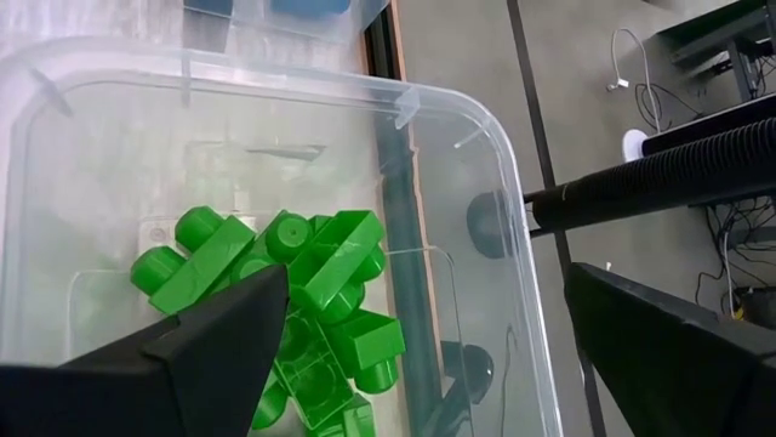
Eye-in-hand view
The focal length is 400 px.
Horizontal move in the image needed to bring the green blocks at [304, 305] to the green bin at [509, 182]: right.
The vertical direction in the picture that takes the green bin at [509, 182] to the green blocks at [304, 305] is down.
